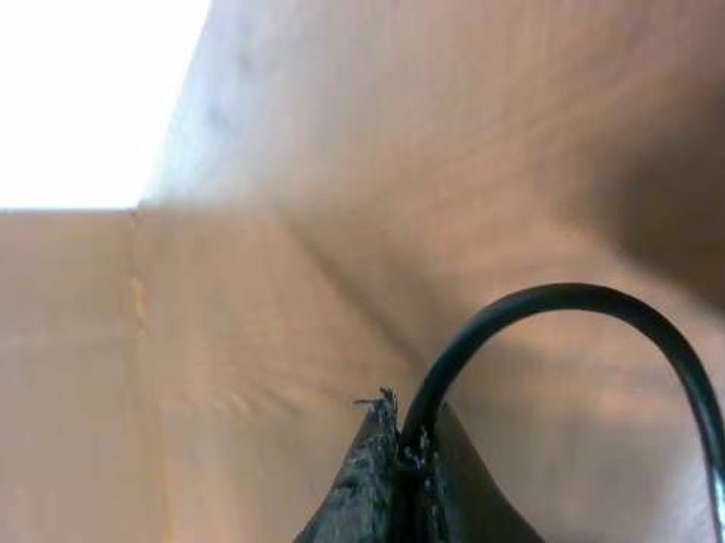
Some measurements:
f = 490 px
Looking through the camera, the surface at 2,377 is about 0.720 m away.
The depth of the surface at 610,278 is 0.126 m.
Straight-line distance, the surface at 86,365 to the surface at 339,337: 0.661 m.
Measured point to point, the surface at 283,294 and the surface at 2,377 are 0.625 m apart.
